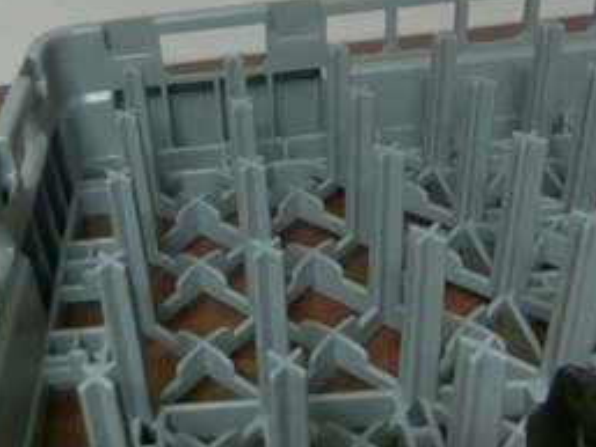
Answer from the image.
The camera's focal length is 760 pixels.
Query: Where along the depth axis is the spot at pixel (448,376), counting from the camera?
Result: 31.3 cm
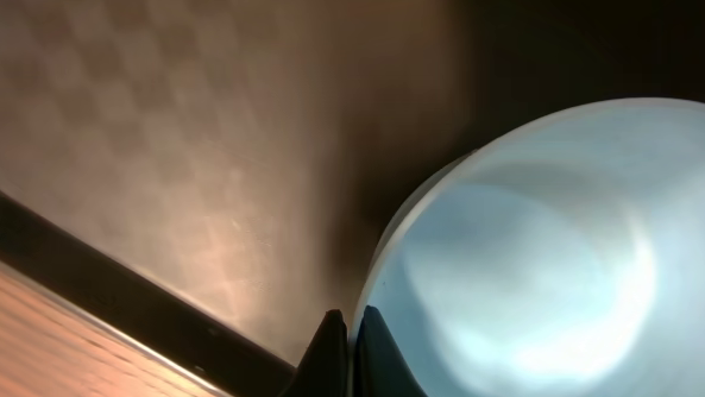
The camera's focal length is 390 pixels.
Query: Where along the depth axis is the spot at pixel (128,384), counting from the camera?
Result: 13.8 cm
